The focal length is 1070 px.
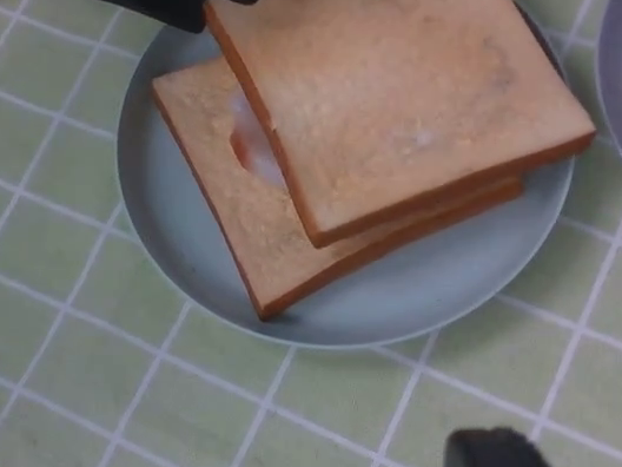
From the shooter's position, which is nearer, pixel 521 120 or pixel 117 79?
pixel 521 120

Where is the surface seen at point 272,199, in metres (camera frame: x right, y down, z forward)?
(-0.016, -0.014, 0.440)

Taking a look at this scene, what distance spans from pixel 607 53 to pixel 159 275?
204mm

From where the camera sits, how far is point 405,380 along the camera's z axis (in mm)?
427

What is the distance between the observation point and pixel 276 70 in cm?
43.1

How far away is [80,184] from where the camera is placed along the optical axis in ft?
1.534

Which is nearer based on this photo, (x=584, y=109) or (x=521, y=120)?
(x=521, y=120)

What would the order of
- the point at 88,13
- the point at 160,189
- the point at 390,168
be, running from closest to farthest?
the point at 390,168 → the point at 160,189 → the point at 88,13

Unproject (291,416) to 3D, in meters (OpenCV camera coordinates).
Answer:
(-0.008, 0.073, 0.424)

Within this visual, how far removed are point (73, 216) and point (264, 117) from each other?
0.330ft

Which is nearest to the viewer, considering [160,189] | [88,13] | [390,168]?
[390,168]

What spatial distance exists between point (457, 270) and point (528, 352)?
4.1 cm

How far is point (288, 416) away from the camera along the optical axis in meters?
0.424

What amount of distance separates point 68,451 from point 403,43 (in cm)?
21.1

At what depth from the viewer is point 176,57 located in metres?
0.477

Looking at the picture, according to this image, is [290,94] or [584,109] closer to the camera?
[290,94]

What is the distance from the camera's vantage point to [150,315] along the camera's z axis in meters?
0.443

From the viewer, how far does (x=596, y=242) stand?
44.3cm

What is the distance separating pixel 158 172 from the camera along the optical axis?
0.463 meters

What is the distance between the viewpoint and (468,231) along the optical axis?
444 millimetres

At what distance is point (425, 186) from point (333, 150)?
1.48 inches

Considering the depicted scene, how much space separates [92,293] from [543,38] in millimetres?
213

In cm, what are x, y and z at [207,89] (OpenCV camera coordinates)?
(-4.4, -6.2, 45.9)
